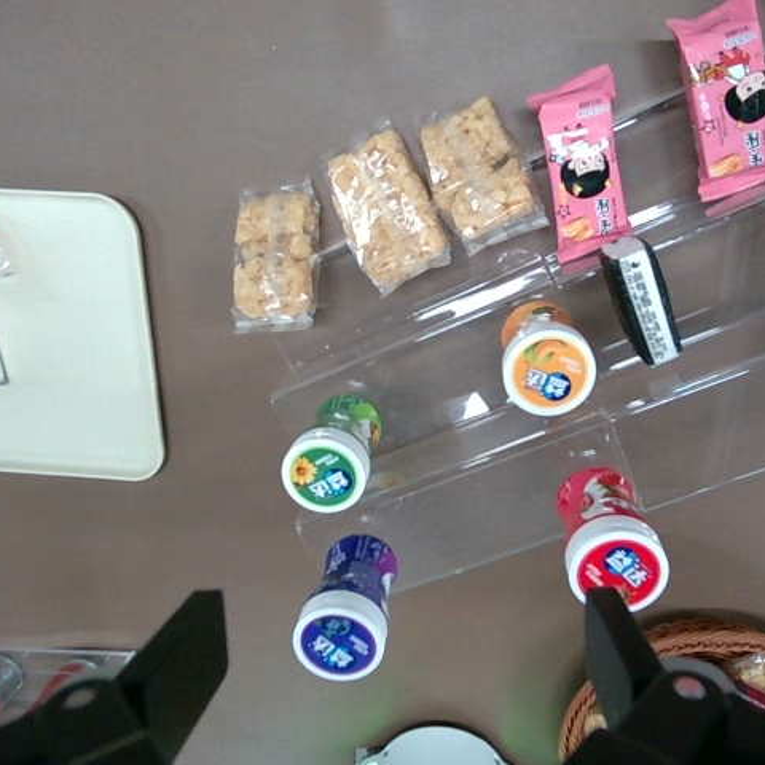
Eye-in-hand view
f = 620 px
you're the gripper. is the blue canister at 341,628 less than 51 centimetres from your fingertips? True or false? true
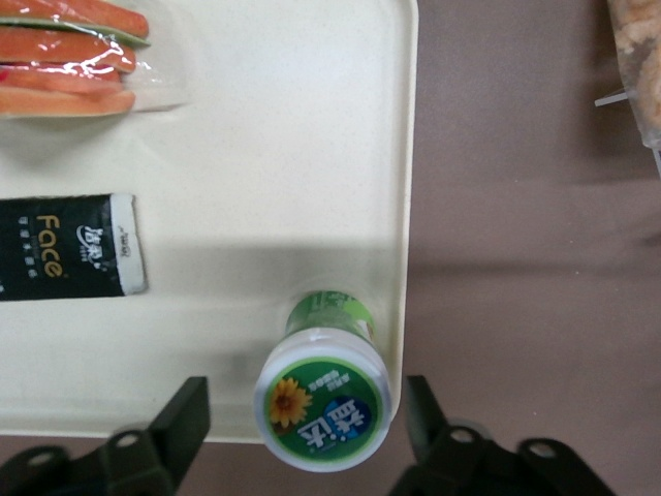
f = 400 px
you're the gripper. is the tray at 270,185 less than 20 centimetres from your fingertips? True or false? true
